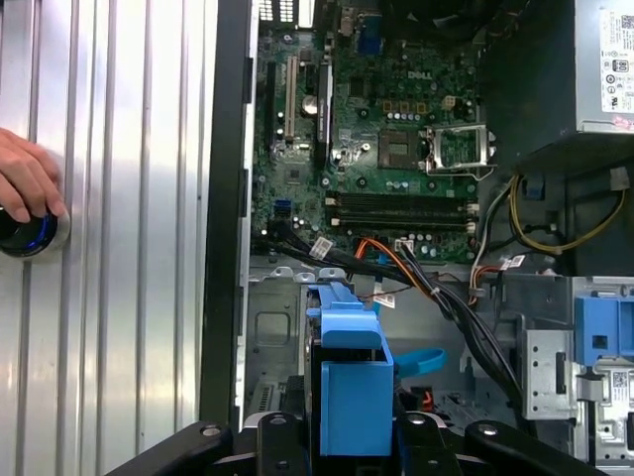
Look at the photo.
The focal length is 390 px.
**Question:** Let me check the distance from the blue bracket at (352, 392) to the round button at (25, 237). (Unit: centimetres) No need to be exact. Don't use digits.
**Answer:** Thirty-nine centimetres

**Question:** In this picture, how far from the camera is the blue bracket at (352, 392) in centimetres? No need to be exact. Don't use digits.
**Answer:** Eleven centimetres

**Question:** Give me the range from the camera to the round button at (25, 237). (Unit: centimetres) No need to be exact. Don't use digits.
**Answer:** Thirty-seven centimetres

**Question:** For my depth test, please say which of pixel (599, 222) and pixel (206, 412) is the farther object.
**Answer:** Pixel (599, 222)

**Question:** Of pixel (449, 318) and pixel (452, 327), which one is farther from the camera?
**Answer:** Pixel (452, 327)

